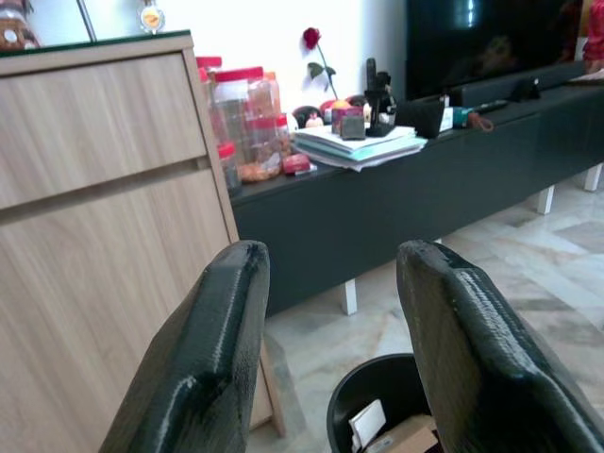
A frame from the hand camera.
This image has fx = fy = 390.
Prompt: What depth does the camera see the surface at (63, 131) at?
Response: 0.508 m

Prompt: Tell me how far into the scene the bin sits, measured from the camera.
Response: 0.771 m

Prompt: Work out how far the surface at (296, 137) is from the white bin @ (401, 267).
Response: This image doesn't seem to have a white bin in it.

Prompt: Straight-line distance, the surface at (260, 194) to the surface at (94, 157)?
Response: 0.395 m

